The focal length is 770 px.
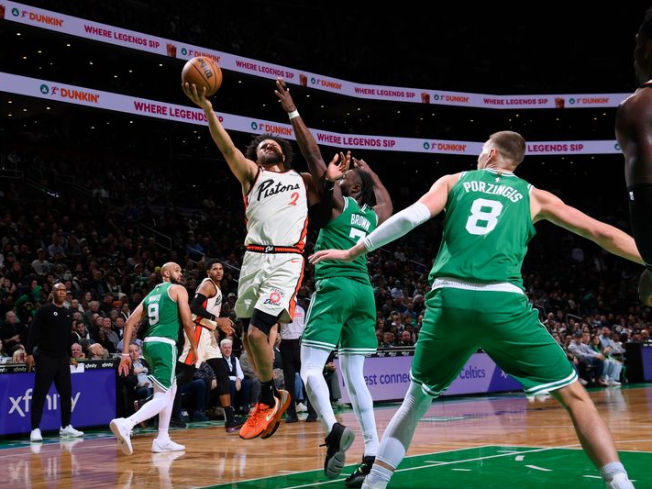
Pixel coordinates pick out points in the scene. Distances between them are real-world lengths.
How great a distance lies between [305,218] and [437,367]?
2260 mm

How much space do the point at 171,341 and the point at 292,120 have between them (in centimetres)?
402

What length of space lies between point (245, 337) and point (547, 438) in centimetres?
399

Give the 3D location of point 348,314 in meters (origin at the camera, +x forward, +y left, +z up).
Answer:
(5.93, -0.18, -0.53)

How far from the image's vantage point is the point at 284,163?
612 centimetres

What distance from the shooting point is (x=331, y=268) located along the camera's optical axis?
597cm

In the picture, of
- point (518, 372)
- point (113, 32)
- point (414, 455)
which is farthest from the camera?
point (113, 32)

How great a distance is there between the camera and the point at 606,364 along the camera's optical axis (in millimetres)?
19702

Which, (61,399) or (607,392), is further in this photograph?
(607,392)

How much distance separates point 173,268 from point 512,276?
6.20 meters

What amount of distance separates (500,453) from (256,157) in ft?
11.5

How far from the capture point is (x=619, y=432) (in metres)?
8.63

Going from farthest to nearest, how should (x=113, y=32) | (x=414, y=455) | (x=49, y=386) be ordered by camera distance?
(x=113, y=32) > (x=49, y=386) > (x=414, y=455)

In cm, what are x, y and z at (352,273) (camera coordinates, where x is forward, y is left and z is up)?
(600, -21, -23)

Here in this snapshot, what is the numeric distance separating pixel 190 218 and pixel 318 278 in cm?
1934

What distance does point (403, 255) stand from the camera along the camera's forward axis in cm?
2781

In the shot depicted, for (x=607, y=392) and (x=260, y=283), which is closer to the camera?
(x=260, y=283)

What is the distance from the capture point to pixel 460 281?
401 cm

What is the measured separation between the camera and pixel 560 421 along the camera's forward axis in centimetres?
1036

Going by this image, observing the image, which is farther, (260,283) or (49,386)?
(49,386)

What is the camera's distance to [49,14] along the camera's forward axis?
2283 cm

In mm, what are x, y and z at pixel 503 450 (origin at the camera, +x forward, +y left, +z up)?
(7388, -1701, -1964)

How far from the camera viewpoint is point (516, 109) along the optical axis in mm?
35404
